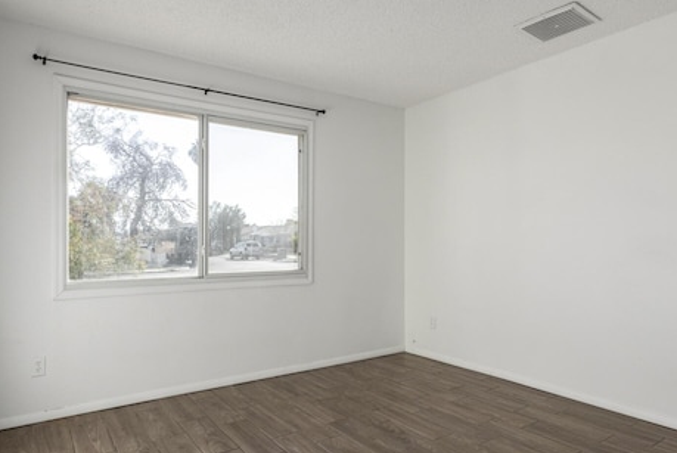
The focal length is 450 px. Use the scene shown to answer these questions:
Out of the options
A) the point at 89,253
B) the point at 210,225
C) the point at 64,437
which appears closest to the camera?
the point at 64,437

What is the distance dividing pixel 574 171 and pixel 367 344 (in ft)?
7.95

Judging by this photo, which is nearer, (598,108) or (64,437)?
(64,437)

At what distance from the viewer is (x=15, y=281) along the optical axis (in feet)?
9.13

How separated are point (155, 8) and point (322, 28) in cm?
107

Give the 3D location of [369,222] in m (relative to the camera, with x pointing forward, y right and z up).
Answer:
(4.58, 0.31, 0.04)

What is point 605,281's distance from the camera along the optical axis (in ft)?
10.7

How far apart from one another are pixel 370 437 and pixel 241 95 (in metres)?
2.79

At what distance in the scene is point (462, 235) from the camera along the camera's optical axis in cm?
427

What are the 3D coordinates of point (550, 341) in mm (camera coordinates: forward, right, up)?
(3555, 1653, -901)

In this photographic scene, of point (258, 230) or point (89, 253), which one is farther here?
point (258, 230)

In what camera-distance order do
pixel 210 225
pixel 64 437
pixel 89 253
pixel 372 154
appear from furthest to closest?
pixel 372 154
pixel 210 225
pixel 89 253
pixel 64 437

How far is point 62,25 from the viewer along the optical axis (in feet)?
9.63

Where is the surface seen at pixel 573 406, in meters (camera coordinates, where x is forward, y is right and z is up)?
(3.24, 1.67, -1.28)

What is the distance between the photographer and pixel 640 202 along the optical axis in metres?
3.10

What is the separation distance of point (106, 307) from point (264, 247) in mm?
1385

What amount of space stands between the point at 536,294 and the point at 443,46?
2.07 metres

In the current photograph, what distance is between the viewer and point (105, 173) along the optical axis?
3.17 meters

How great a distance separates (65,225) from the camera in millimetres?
2954

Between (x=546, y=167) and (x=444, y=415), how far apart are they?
207 centimetres

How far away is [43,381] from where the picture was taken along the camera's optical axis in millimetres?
2844

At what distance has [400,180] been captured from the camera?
4845 mm
